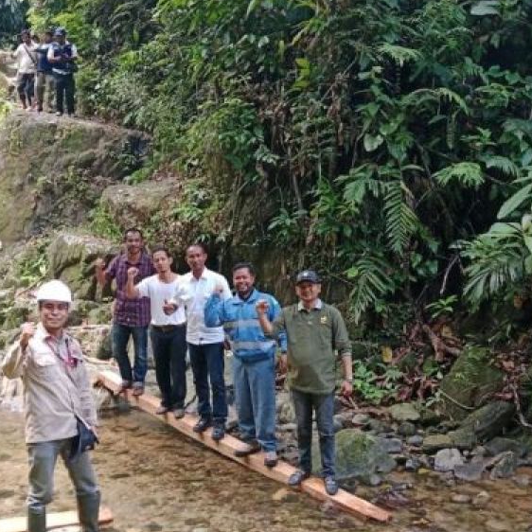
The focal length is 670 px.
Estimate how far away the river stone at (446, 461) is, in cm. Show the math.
Edge pixels: (432, 459), (464, 459)
Physical span ≈ 30.5 cm
Span in pixels = 464 − 432 = 32 px
Depth = focal length × physical span / span in pixels = 670 × 30.5 / 32 = 638.6 cm
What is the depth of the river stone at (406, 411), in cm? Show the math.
Edge pixels: (388, 412), (420, 412)
Physical span ≈ 35.3 cm
Span in pixels = 420 − 388 = 32 px
Depth = focal length × physical span / span in pixels = 670 × 35.3 / 32 = 739.1 cm
